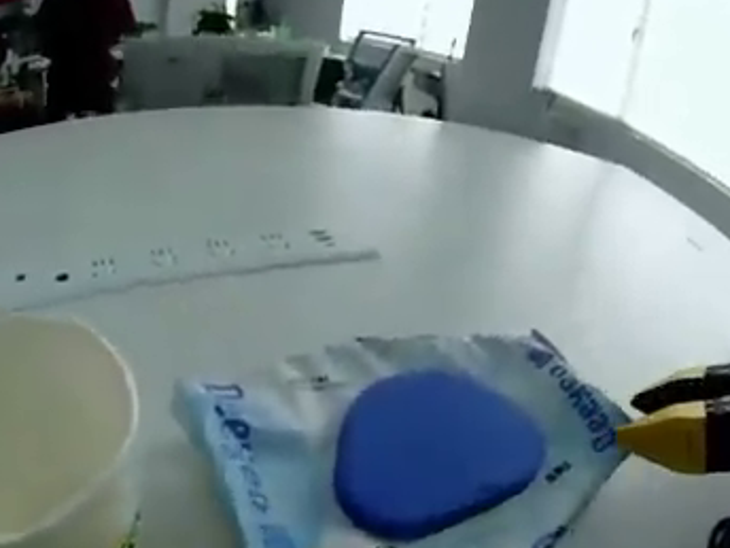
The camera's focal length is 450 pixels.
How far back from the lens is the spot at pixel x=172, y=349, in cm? 23.1
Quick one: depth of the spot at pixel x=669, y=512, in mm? 180
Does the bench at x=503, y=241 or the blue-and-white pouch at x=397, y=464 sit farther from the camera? bench
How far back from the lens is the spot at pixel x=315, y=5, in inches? 171.9
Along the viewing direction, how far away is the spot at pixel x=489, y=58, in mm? 2849
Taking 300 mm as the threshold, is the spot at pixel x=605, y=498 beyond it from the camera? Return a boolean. false
